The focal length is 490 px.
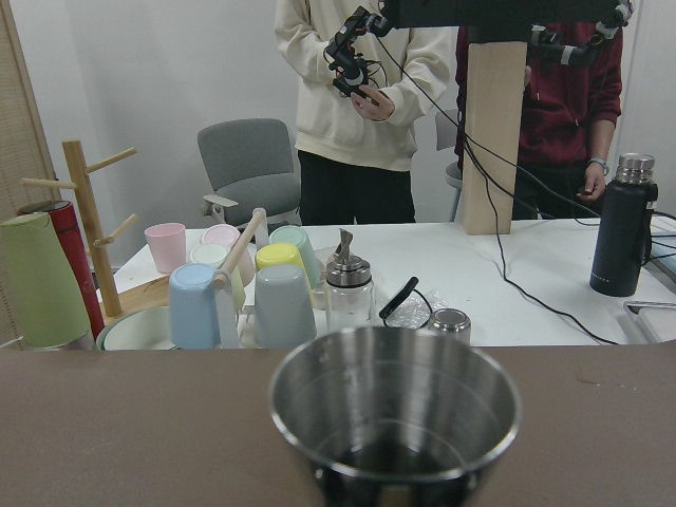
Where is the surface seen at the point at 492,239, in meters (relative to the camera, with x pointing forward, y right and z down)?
(1.063, 0.334, -0.037)

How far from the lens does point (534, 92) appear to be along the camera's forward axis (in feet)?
4.791

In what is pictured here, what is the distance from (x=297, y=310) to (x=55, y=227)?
31.3cm

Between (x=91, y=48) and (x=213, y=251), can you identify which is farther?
(x=91, y=48)

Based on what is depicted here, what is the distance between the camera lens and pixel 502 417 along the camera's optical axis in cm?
27.4

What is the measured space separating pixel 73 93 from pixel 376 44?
1550mm

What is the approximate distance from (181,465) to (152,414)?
72 millimetres

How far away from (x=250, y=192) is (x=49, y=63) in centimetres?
104.7

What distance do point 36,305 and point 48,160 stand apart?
118.2 centimetres

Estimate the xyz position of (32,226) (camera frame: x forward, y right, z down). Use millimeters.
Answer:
(527, -329, -32)

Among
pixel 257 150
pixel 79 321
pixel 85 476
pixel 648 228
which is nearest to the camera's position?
pixel 85 476

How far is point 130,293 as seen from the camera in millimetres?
852

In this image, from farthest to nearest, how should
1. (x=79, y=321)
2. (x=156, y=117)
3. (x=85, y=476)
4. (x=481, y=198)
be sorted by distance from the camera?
(x=156, y=117) > (x=481, y=198) > (x=79, y=321) > (x=85, y=476)

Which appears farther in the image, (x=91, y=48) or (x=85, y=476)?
(x=91, y=48)

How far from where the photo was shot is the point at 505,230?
3.537 feet

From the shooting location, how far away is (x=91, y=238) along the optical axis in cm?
71.8

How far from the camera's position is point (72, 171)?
27.10 inches

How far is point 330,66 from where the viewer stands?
116.1cm

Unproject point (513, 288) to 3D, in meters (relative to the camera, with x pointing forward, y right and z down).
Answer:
(0.849, 0.303, 0.056)

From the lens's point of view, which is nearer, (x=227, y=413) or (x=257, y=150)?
(x=227, y=413)

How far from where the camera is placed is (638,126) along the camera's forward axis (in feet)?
7.343

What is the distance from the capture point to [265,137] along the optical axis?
2.101 meters

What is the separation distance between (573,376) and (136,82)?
221.9 cm
